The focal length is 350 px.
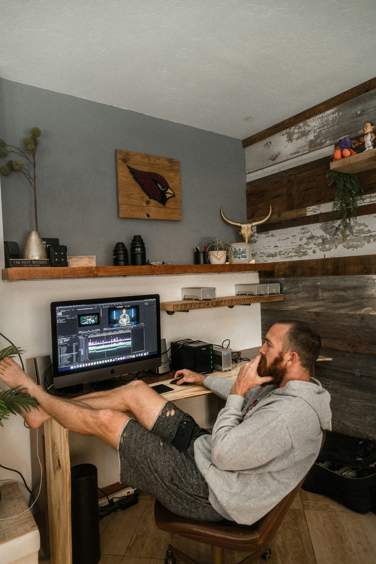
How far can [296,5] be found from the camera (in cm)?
163

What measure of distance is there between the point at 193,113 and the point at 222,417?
2.19 metres

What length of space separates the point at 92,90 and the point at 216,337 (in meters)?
1.98

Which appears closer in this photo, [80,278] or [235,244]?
[80,278]

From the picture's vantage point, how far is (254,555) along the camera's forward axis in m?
1.59

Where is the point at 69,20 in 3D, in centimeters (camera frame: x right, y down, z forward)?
(-56, -122, 165)

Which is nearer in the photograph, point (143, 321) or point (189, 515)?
point (189, 515)

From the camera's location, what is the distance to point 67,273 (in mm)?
1913

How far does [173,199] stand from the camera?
2.73m

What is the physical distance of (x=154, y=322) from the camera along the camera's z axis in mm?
2260

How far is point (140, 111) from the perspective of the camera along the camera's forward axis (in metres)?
2.59

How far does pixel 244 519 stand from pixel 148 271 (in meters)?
1.42

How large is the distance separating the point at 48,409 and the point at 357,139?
8.29 ft

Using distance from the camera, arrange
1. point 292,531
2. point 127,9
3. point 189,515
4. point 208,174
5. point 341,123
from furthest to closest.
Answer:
point 208,174, point 341,123, point 292,531, point 127,9, point 189,515

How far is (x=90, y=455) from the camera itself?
87.0 inches

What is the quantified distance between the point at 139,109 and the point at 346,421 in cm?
269

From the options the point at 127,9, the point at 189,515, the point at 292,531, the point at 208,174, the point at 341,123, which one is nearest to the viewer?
the point at 189,515

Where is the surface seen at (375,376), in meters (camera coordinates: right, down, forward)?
(1.25, 0.63, 2.36)

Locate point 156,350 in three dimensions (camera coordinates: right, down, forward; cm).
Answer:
(-20, 44, 227)

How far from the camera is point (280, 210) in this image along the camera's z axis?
2.98 metres

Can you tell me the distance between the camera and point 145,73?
2.10 metres

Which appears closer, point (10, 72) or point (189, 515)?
point (189, 515)

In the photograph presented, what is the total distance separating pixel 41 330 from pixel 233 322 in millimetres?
1549
